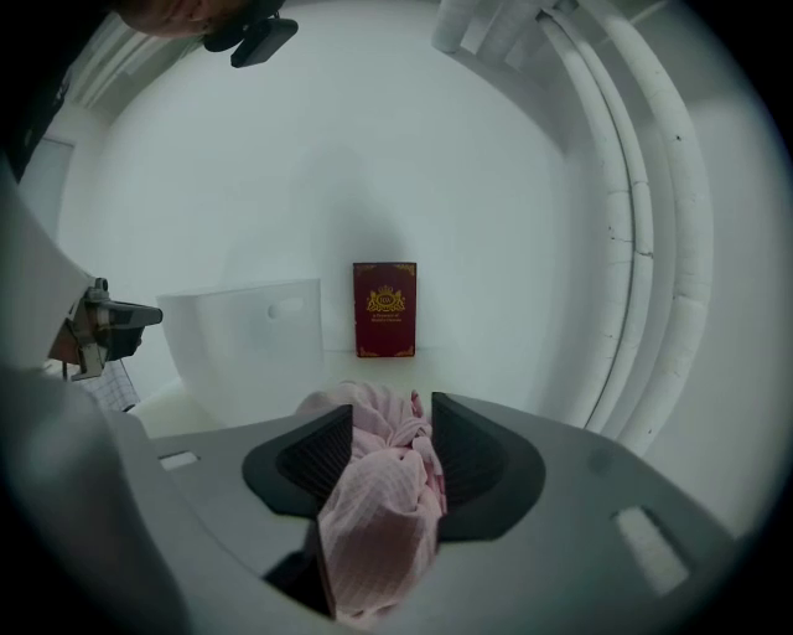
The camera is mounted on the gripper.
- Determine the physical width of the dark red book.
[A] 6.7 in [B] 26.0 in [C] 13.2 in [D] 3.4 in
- A
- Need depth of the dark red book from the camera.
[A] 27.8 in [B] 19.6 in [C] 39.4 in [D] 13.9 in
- B
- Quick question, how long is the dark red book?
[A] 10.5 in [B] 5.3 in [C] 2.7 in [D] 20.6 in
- A
